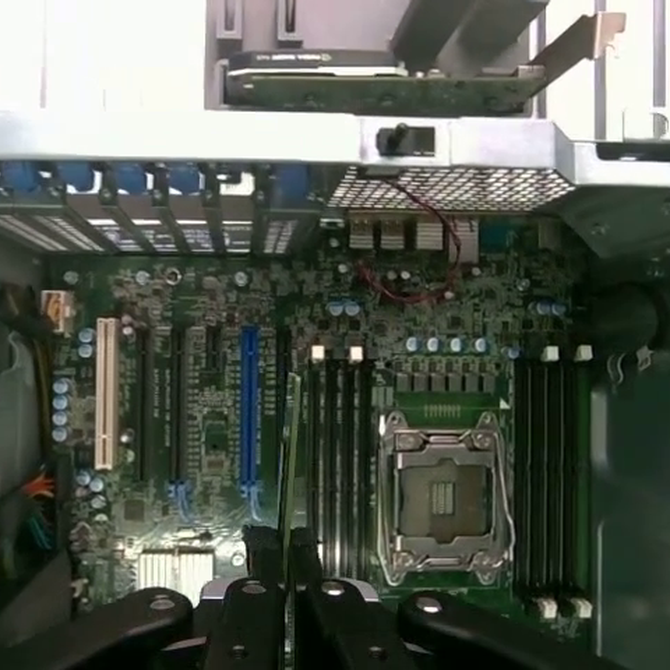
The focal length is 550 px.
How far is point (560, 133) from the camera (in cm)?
18.4
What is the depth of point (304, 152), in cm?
17.8
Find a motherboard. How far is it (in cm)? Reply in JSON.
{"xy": [433, 356], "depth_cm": 32.7}
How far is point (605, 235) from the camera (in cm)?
26.4
